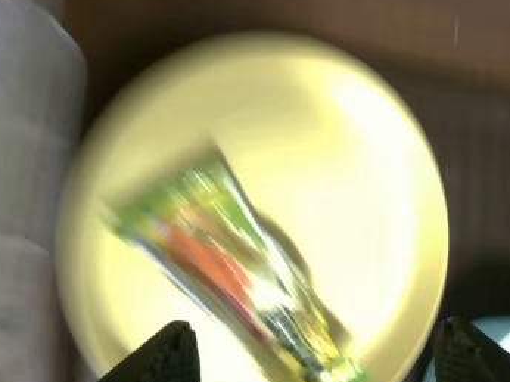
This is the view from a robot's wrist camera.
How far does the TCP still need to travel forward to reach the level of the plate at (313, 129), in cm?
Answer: 16.3
